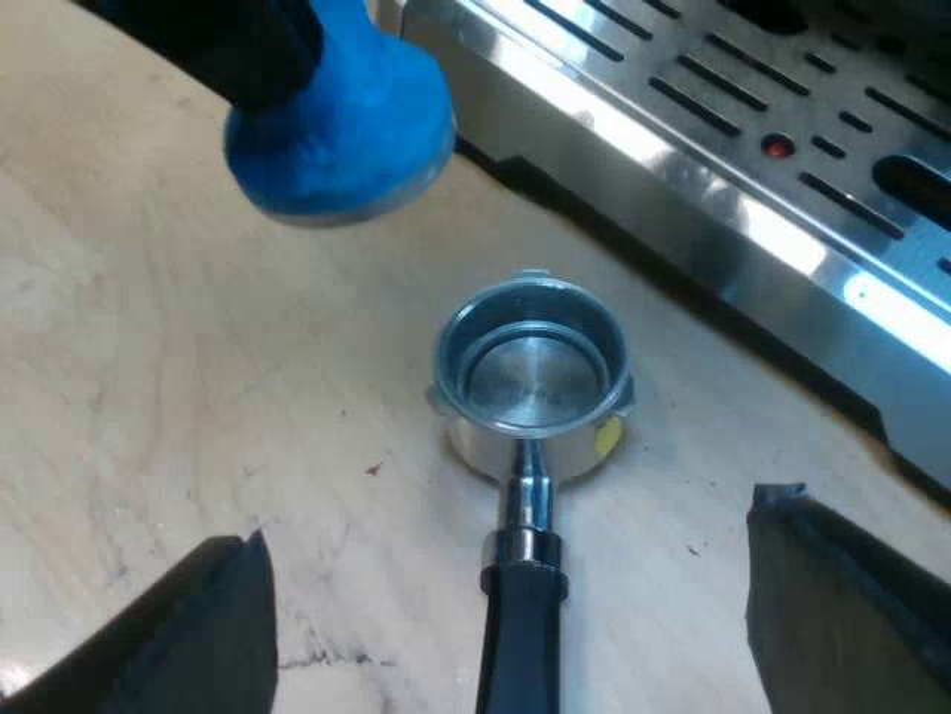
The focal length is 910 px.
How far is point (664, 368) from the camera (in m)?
0.317
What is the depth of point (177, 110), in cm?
38.0
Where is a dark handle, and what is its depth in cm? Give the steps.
Pixel: (526, 594)
Edges: (484, 637), (560, 640)
Apparent size = sqrt((560 - 484)^2 + (640 - 637)^2) = 76 px
Physical size ≈ 2.1 cm
Distance from the camera = focal length * physical size / apparent size = 910 * 2.1 / 76 = 25.1 cm
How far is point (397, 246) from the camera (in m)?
0.344
